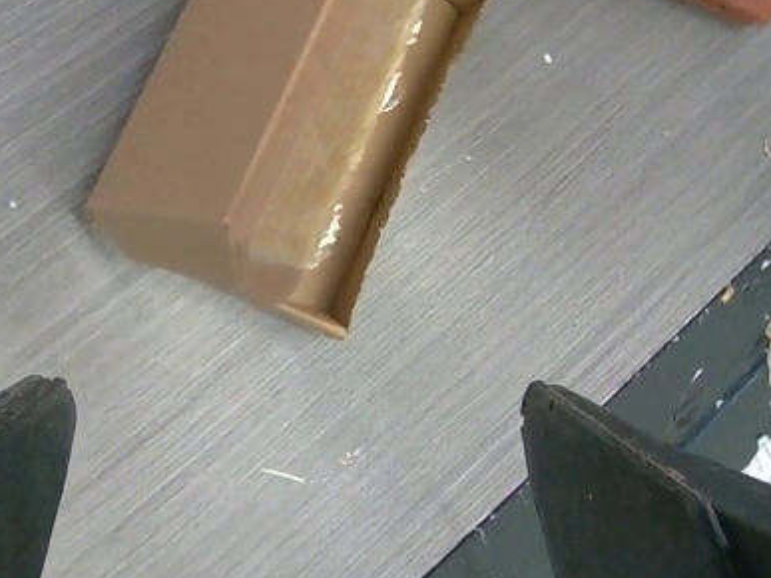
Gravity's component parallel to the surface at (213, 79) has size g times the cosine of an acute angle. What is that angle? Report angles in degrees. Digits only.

16

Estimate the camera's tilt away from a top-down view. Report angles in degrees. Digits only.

26

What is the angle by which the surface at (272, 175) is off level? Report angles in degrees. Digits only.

10

